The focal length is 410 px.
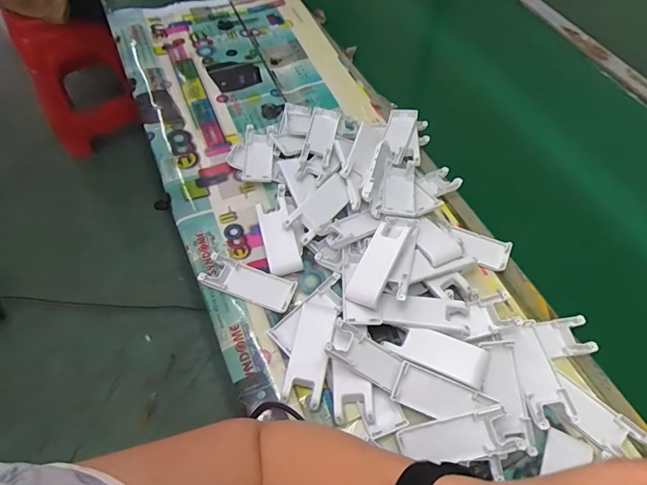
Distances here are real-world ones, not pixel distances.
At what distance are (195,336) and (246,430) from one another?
2.987ft

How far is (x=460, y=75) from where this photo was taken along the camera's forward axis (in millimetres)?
938

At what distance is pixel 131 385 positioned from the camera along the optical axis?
1.168 metres

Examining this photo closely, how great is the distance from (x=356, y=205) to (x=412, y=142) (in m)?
0.139

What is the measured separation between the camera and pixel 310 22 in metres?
0.763

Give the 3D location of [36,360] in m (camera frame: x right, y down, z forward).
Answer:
(-0.831, 0.343, 1.202)

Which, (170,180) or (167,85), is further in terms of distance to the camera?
(167,85)

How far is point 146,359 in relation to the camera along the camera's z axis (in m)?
1.193

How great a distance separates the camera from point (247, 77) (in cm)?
68.4

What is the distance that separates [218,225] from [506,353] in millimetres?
354

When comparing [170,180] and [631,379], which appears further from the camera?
[631,379]

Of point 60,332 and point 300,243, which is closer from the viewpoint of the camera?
point 300,243

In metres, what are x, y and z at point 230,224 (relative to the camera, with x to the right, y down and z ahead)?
(-0.116, -0.023, 0.518)

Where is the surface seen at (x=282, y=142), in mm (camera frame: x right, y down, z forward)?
(-55, -135, 559)

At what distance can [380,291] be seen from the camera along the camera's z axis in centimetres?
43.0

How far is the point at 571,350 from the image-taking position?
1.434 ft

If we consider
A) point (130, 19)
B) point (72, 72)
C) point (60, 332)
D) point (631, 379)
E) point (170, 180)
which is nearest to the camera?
point (170, 180)

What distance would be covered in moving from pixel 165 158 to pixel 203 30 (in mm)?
312

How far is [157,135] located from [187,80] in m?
0.122

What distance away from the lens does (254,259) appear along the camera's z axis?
19.49 inches

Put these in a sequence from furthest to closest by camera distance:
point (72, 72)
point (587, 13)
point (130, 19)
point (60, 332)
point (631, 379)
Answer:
point (72, 72), point (60, 332), point (587, 13), point (130, 19), point (631, 379)

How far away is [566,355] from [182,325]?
1015 millimetres

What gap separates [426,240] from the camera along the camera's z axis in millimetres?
473
